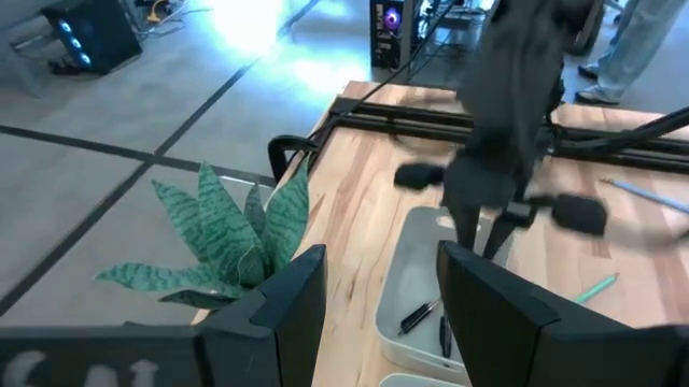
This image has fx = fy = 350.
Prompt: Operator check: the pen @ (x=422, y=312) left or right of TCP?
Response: Right.

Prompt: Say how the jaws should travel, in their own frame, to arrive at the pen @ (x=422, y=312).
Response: 83 millimeters right, 233 millimeters down, 270 millimeters forward.

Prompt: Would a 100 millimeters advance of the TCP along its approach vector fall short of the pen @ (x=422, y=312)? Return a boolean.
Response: True

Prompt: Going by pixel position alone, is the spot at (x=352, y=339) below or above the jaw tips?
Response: Below.

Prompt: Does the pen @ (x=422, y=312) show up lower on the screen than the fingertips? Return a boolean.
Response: True.

